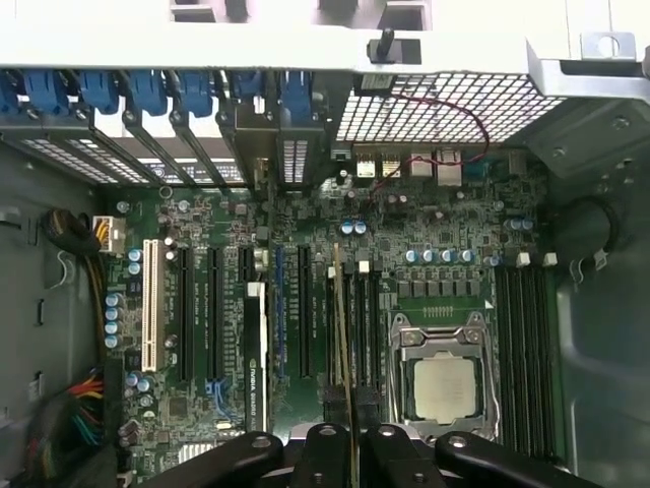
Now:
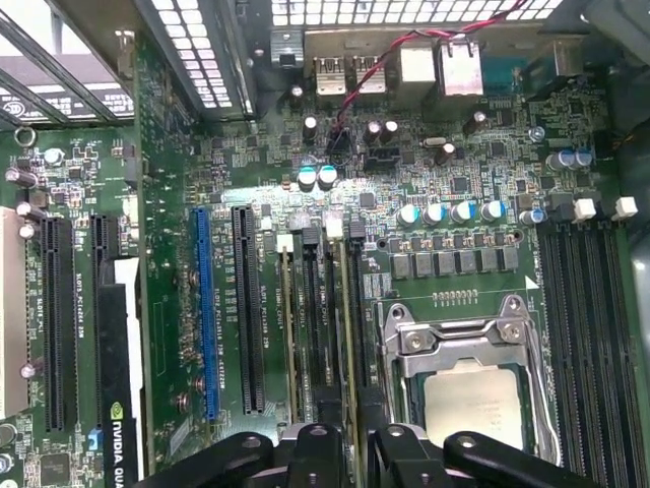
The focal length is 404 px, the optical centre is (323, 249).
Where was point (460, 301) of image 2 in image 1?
[441, 314]
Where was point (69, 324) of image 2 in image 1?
[191, 315]
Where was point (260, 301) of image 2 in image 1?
[312, 307]
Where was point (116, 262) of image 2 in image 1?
[249, 283]
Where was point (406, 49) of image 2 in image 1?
[415, 157]
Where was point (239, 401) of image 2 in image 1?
[296, 370]
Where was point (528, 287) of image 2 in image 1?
[486, 307]
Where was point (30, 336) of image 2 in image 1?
[165, 321]
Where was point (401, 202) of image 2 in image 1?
[406, 247]
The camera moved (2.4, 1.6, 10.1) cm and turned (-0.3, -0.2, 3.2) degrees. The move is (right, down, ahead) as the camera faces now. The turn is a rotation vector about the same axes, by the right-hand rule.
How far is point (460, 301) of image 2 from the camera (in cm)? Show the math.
Same point in image 1: (441, 314)
Lens distortion: small
Corrected for the turn = (441, 314) rotated by (0.3, 0.2, -3.2) degrees = (446, 305)
Shift in x = 446 - 460 = -14 px
Pixels from centre = 446 - 323 = 123 px
Depth = (focal length × move right - pixels from centre × move ahead) / shift = (404 × 2.4 - 123 × 10.1) / (-14) = (969.6 - 1242.3) / (-14) = -272.7 / (-14) = 19.5 cm
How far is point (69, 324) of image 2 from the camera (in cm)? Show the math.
Same point in image 1: (191, 315)
Lens distortion: small
Corrected for the turn = (191, 315) rotated by (0.3, 0.2, -3.2) degrees = (196, 320)
Shift in x = 196 - 69 = 127 px
Pixels from centre = 196 - 323 = -127 px
Depth = (focal length × move right - pixels from centre × move ahead) / shift = (404 × 2.4 - (-127) × 10.1) / 127 = (969.6 - (-1282.7)) / 127 = 2252.3 / 127 = 17.7 cm
